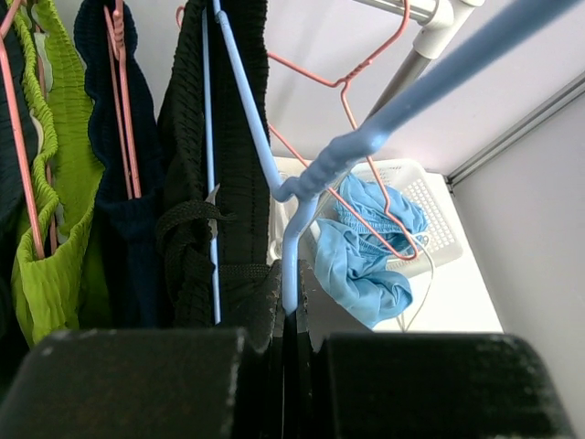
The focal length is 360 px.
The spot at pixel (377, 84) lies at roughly 668 millimeters from the camera.
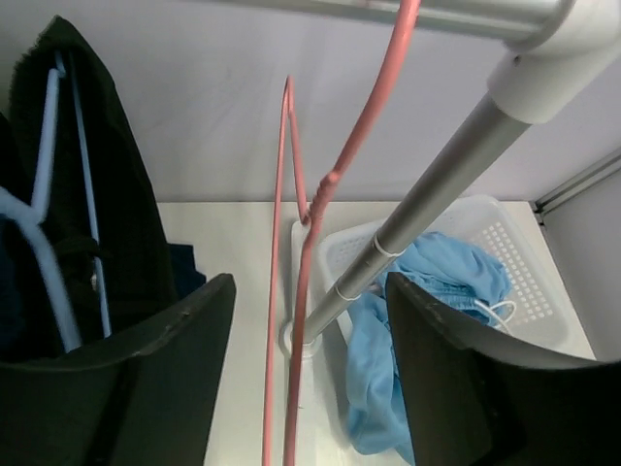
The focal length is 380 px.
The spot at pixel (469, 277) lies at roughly 567 millimeters from the camera.
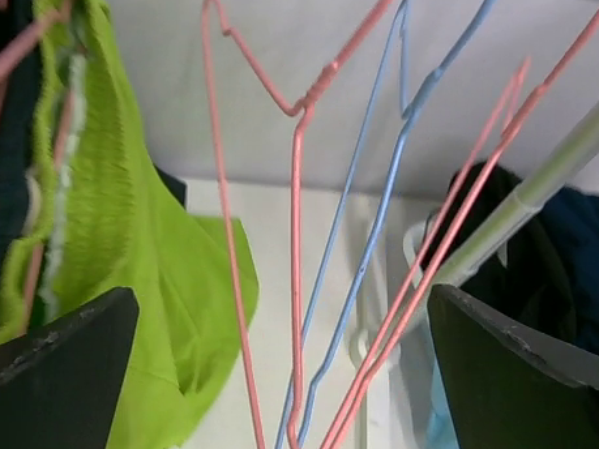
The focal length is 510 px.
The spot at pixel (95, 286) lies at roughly 318 millimeters from the camera.
